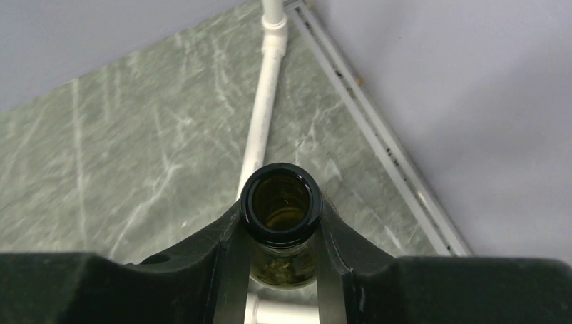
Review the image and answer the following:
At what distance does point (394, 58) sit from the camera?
1.190 feet

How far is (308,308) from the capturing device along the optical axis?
1.123 ft

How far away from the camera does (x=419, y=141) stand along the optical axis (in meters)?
0.400

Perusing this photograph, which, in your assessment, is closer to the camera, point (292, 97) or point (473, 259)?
point (473, 259)

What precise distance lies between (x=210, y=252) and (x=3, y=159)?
511mm

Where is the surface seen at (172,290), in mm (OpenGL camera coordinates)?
(-18, -20, -49)

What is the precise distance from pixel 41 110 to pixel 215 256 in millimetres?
507

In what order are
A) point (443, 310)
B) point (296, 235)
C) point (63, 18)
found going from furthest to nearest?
point (63, 18) > point (296, 235) > point (443, 310)

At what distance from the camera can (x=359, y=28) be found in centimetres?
40.7

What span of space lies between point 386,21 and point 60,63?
0.431 meters

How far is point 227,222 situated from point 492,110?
26.2 centimetres

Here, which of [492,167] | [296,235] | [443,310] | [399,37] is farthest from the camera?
[399,37]

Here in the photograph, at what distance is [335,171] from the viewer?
1.329ft

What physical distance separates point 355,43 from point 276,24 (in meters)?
0.115

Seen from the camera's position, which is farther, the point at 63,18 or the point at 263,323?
the point at 63,18

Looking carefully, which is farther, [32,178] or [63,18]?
[32,178]

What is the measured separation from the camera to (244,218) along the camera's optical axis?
0.372 feet

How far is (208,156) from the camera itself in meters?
0.419

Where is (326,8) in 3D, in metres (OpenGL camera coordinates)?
(0.061, 0.233, -0.466)

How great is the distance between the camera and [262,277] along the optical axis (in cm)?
14.3

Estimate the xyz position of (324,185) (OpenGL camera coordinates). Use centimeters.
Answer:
(5.0, -3.0, -40.1)

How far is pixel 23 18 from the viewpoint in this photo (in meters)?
0.363

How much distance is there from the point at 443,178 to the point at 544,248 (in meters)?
0.130
